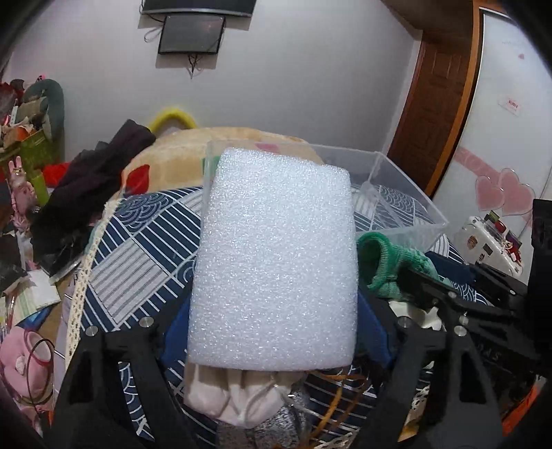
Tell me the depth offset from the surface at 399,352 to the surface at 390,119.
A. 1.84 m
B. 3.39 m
A. 1.84 m
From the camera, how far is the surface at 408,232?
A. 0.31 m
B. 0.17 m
B. 0.17 m
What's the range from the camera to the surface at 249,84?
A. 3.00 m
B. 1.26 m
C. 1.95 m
B. 1.26 m
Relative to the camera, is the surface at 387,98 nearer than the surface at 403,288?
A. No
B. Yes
A. No
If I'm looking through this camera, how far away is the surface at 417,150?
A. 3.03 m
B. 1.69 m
B. 1.69 m
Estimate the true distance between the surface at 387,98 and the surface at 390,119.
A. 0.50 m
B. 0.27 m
B. 0.27 m
